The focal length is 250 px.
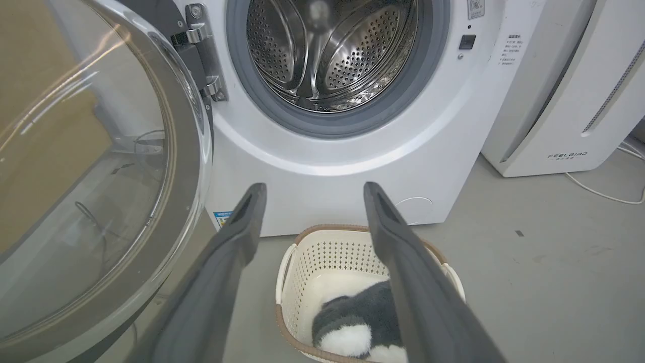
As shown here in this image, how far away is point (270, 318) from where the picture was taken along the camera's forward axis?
531 millimetres

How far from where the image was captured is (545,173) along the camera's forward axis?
0.815m

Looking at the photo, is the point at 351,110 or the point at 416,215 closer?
the point at 351,110

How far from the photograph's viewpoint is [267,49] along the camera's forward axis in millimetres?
714

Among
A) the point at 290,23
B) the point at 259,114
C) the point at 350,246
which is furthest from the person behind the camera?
the point at 290,23

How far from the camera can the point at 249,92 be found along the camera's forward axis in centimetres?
41.8

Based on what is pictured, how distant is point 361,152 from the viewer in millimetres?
511

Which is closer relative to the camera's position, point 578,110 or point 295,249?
point 295,249

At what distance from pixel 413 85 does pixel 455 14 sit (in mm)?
118

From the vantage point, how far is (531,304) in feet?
1.730

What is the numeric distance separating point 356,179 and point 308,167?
0.108 metres

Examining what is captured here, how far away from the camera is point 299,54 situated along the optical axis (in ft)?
2.406

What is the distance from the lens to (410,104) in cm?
45.6

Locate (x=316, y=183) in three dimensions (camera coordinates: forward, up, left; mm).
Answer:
(538, -20, 6)

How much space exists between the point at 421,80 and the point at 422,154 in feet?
0.498

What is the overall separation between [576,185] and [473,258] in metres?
0.542

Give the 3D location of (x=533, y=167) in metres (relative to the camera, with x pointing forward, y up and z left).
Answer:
(0.792, 0.024, -0.716)

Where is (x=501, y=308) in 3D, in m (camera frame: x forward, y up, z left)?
(0.527, -0.298, -0.408)

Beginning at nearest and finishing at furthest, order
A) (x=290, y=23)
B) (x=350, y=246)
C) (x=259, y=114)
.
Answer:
(x=259, y=114), (x=350, y=246), (x=290, y=23)

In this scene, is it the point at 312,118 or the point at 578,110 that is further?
the point at 578,110

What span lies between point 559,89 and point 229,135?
827mm

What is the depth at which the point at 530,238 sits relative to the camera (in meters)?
0.658

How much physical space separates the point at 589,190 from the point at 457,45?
2.704 ft
